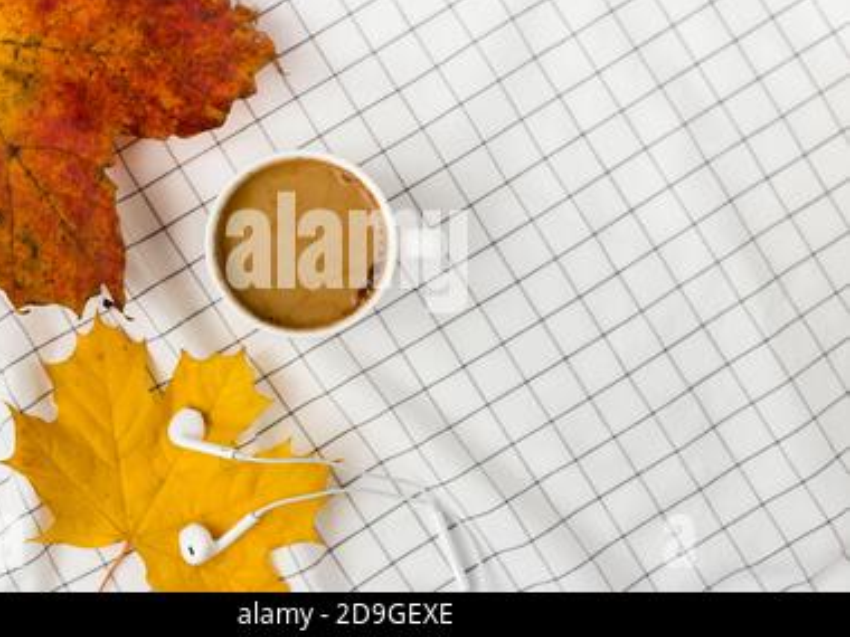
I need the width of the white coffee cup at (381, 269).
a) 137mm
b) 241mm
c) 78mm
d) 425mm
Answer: c)
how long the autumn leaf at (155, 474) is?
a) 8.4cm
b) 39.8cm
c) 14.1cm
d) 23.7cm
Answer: c)
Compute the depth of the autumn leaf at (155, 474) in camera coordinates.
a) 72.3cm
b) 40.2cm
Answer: a)
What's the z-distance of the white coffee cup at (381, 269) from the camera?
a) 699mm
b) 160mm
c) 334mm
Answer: a)
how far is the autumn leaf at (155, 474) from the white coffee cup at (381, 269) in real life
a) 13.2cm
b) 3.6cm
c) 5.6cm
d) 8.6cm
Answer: a)
